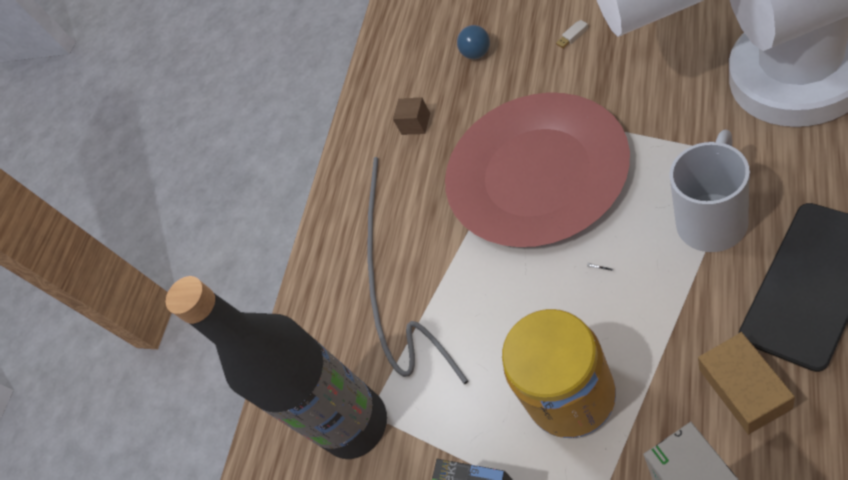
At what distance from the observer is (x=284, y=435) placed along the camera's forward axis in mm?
813

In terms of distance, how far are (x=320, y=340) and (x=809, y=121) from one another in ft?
1.851

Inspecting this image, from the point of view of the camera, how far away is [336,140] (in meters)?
1.008

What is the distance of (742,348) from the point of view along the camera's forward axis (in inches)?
26.23

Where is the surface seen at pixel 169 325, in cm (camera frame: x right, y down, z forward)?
(-70.8, 23.8, 213.2)

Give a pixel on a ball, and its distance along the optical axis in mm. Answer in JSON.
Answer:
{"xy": [473, 42], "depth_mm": 963}

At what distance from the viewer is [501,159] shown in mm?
895

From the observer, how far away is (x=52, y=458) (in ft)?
6.674

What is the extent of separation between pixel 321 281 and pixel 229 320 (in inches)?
12.76

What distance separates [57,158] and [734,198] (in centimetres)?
256.1

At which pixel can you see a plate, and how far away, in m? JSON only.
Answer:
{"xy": [537, 169], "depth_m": 0.871}

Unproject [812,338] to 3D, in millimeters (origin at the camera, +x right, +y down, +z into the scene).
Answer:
(342, 87, 675)

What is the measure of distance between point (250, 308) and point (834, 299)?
5.309 ft

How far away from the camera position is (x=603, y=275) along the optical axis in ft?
2.565

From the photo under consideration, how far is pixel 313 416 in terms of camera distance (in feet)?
2.210

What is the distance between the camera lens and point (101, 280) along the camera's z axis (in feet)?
6.268

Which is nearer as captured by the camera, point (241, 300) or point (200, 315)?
point (200, 315)

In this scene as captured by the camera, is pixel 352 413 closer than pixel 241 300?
Yes
